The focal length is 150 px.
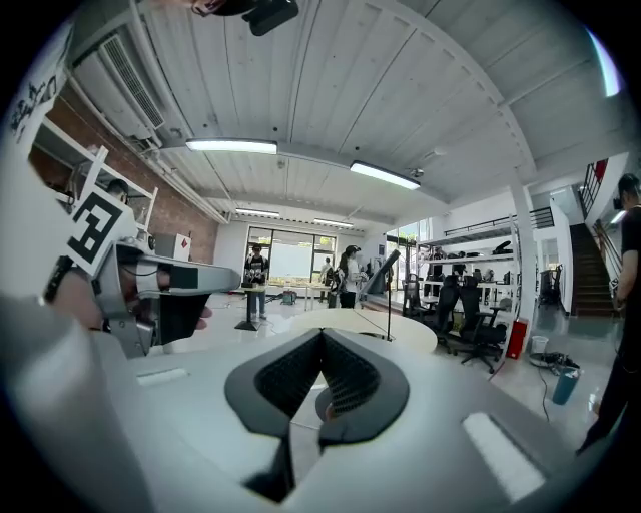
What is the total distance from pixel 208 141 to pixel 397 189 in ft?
8.887

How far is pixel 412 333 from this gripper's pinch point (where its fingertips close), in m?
0.871

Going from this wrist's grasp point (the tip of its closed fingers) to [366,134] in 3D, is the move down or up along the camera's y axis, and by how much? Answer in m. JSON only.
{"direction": "up", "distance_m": 1.337}

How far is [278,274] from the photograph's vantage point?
4116 millimetres

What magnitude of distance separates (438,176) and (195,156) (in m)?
3.554

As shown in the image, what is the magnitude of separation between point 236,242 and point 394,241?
477.2 cm

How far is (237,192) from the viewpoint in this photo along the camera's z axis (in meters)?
2.774

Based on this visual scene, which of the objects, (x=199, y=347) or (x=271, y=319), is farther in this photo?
(x=271, y=319)

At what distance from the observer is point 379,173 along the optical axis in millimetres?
1574

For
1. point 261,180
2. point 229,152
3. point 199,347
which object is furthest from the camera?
point 261,180

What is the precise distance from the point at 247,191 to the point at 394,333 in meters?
3.270

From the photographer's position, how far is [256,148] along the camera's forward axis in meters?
1.258

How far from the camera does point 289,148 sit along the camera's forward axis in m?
1.513

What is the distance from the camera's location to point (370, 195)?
2.672 metres

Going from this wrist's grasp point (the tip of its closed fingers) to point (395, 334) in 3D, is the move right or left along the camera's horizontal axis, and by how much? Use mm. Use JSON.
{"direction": "right", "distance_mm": 399}

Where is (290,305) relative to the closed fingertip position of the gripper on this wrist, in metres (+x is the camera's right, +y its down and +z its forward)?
(-0.743, 1.116, 3.314)

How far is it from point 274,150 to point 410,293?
253.0 centimetres

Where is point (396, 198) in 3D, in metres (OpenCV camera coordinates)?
(1.406, -1.087, 2.645)

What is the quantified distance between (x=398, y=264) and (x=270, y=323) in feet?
14.060

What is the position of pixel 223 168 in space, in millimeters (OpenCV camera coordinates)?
(-1583, -1387, 1975)

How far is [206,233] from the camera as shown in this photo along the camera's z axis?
3.383 meters

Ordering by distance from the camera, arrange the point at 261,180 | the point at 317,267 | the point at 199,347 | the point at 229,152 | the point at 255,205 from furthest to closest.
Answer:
the point at 317,267 → the point at 255,205 → the point at 261,180 → the point at 229,152 → the point at 199,347

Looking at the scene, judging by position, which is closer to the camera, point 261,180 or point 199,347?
point 199,347

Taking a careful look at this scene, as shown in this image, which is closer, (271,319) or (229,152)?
(229,152)

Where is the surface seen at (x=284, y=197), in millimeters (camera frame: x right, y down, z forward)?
(-790, -1200, 2992)

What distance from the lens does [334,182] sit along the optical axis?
7.757ft

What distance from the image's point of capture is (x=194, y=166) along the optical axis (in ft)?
5.926
